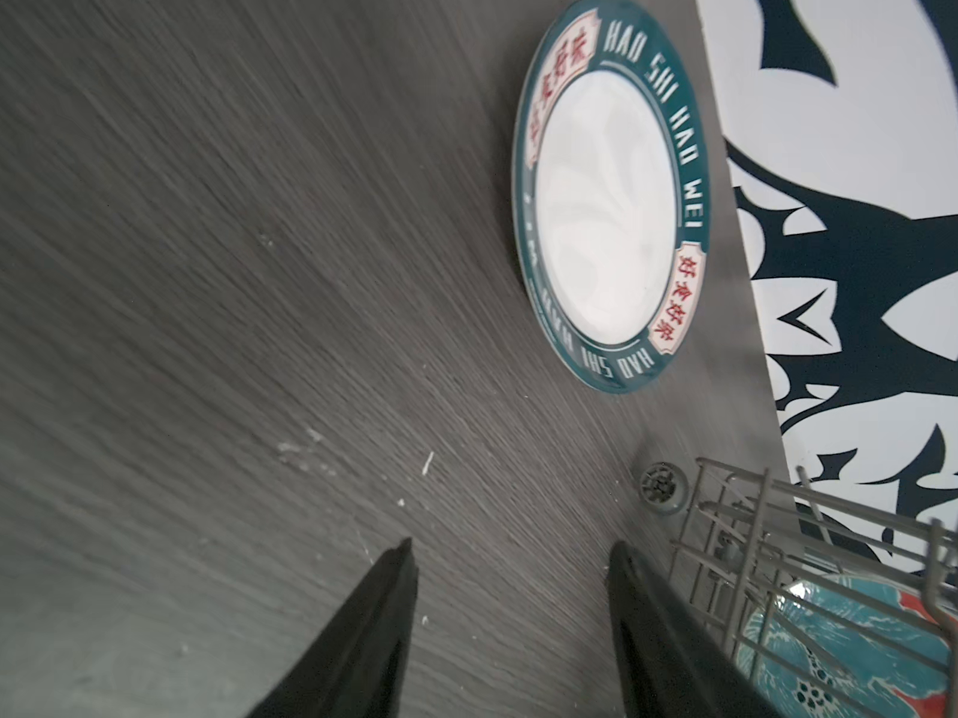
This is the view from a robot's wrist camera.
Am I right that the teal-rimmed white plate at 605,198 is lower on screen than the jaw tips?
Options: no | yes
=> no
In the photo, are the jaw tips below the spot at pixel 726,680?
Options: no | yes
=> no
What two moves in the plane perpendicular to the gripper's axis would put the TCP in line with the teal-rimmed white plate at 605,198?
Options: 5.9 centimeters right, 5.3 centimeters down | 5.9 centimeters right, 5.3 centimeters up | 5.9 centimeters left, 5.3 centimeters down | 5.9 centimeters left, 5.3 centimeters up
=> 5.9 centimeters right, 5.3 centimeters up
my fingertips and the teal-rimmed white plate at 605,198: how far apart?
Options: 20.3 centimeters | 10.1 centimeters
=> 20.3 centimeters
